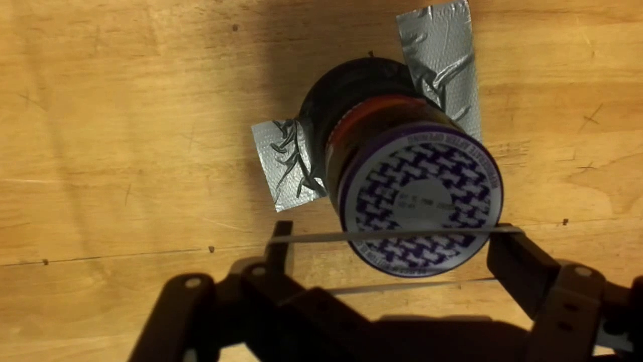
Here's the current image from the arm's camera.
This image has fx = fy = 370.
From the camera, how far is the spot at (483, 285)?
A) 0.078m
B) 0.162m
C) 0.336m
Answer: C)
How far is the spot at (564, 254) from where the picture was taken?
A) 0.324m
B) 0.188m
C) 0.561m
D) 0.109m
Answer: A)
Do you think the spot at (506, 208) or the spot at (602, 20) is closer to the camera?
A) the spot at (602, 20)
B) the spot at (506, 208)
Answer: A)
